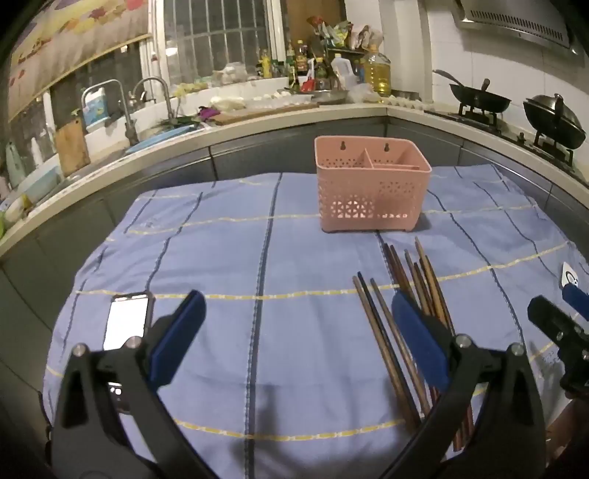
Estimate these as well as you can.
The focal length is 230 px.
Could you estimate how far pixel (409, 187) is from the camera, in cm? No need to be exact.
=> roughly 28 centimeters
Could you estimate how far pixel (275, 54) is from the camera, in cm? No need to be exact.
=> roughly 102 centimeters
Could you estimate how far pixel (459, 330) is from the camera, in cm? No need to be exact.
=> roughly 19 centimeters
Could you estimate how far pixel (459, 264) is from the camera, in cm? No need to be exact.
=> roughly 26 centimeters
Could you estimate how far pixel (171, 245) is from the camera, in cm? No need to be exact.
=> roughly 32 centimeters
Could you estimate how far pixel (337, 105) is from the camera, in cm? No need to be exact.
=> roughly 84 centimeters
